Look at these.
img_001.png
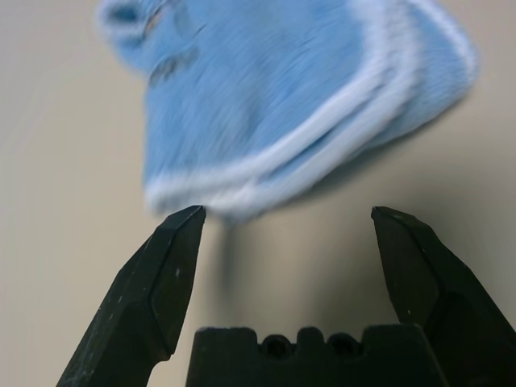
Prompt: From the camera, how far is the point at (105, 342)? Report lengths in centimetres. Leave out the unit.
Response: 6.4

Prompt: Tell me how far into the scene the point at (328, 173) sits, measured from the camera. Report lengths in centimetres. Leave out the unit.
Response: 13.6

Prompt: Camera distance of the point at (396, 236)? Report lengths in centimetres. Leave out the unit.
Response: 10.2

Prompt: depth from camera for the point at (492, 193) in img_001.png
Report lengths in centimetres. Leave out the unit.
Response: 11.4

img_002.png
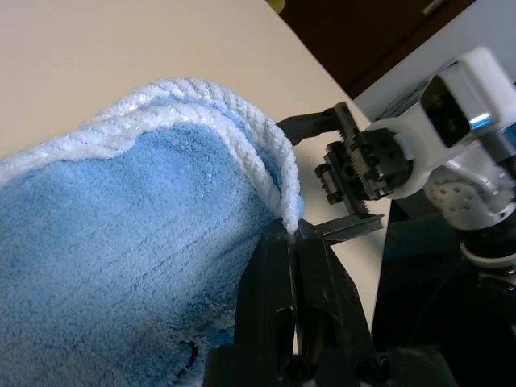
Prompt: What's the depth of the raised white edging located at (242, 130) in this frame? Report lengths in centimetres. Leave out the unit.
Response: 13.0

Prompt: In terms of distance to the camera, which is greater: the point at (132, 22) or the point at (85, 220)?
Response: point at (132, 22)

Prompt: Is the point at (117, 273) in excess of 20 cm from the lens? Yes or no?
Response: no

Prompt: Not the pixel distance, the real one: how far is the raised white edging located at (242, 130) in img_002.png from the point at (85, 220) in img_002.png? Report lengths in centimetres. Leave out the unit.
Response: 6.9

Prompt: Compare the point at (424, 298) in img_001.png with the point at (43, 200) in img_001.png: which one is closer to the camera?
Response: point at (424, 298) in img_001.png

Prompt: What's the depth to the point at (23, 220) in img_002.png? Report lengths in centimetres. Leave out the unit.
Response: 11.2

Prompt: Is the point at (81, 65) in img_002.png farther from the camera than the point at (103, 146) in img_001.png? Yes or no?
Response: yes

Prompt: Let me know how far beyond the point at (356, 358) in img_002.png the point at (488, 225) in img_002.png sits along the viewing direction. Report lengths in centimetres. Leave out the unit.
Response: 22.9

